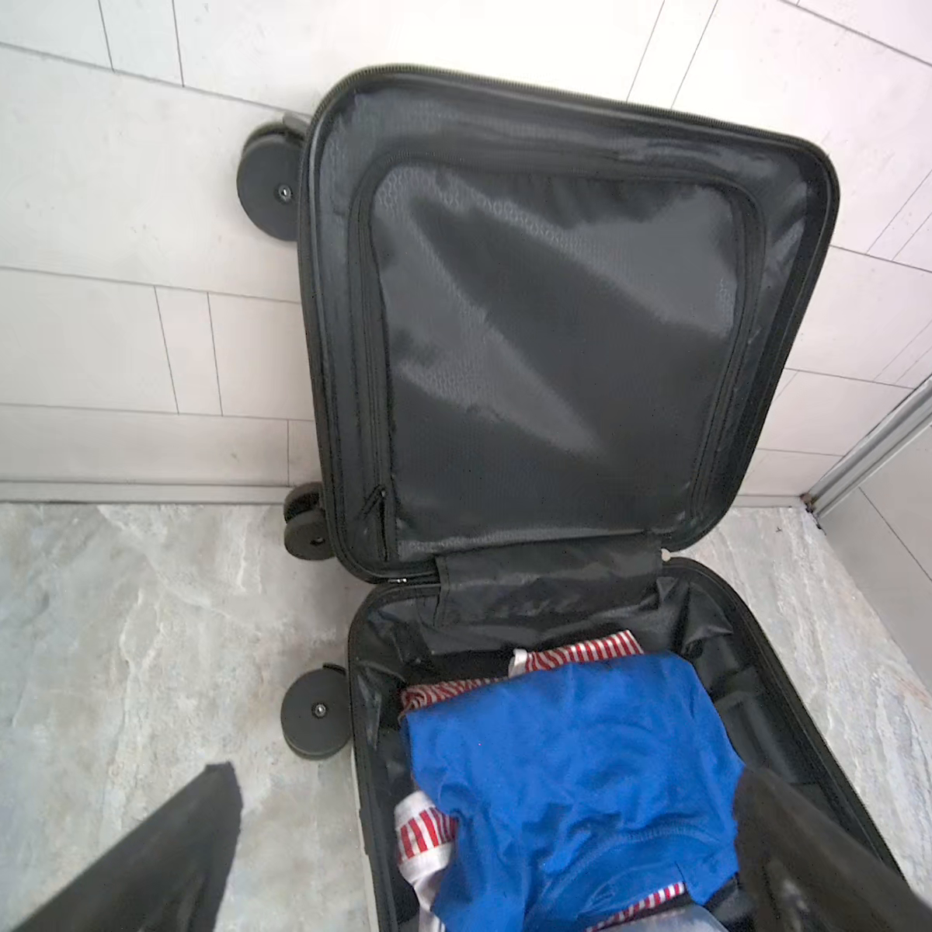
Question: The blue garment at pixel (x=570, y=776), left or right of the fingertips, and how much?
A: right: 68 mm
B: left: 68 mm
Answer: A

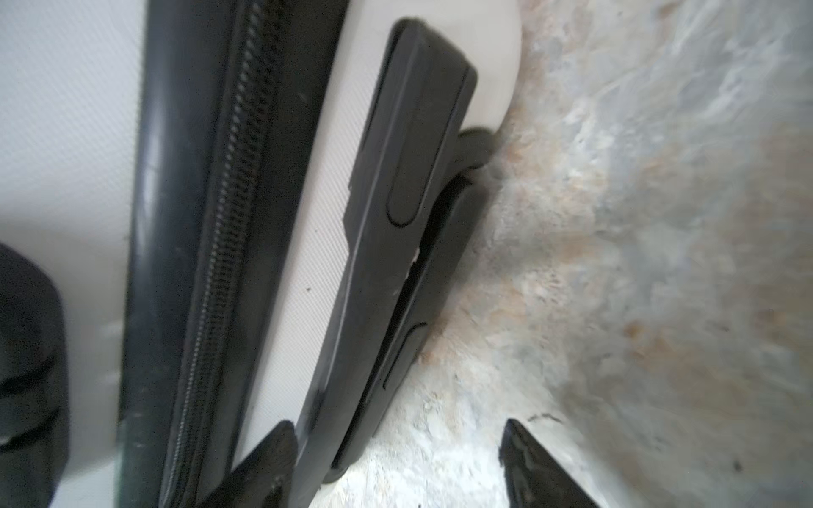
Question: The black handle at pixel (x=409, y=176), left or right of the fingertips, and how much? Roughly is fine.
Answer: right: 6 mm

